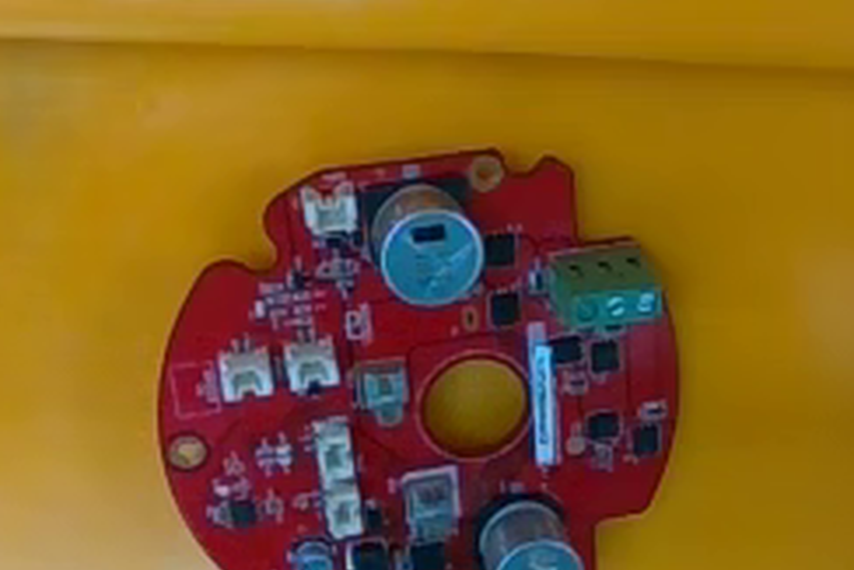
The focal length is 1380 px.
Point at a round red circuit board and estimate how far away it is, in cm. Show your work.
Position in the image: (299, 421)
Edges: (164, 464), (669, 332)
Size in the image = √((669 − 164)² + (464 − 332)²) = 522 px
True size ≈ 9.1 cm
Depth = focal length × true size ÷ size in the image = 1380 × 9.1 ÷ 522 = 24.1 cm
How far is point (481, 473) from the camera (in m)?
0.249
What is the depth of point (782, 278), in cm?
24.4
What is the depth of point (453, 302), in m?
0.216
